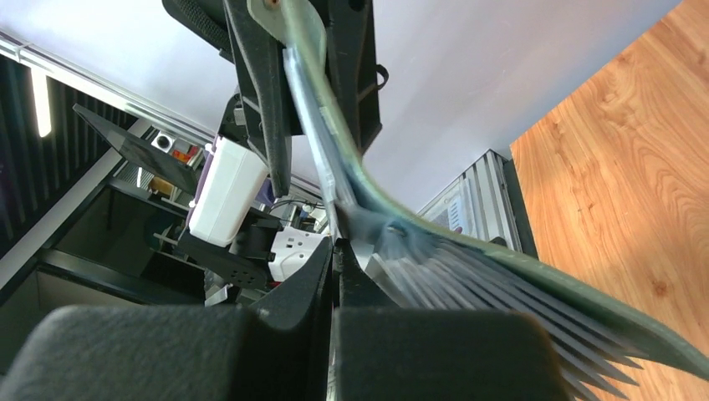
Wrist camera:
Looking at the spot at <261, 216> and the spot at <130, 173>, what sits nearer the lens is the spot at <261, 216>.
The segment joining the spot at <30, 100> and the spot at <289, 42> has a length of 390.5 centimeters.
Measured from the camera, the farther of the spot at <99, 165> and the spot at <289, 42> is the spot at <99, 165>.
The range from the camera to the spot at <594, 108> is 51.2 centimeters.
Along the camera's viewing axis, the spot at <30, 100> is 294.2 centimeters out.
